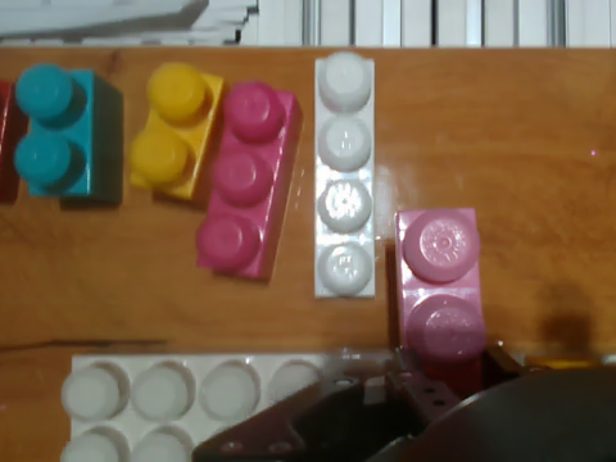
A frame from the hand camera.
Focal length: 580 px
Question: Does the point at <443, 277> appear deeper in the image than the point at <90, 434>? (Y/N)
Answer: N

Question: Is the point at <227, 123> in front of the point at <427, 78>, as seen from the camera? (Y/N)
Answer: Y

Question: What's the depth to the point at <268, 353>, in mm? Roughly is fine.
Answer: Looking through the camera, the point at <268, 353> is about 292 millimetres away.

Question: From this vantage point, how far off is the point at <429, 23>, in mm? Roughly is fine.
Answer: From the viewpoint of this photo, the point at <429, 23> is 323 millimetres away.

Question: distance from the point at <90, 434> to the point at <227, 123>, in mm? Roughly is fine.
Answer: The distance from the point at <90, 434> to the point at <227, 123> is 158 millimetres.

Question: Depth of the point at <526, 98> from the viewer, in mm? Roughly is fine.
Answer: Relative to the camera, the point at <526, 98> sits at a depth of 311 millimetres.

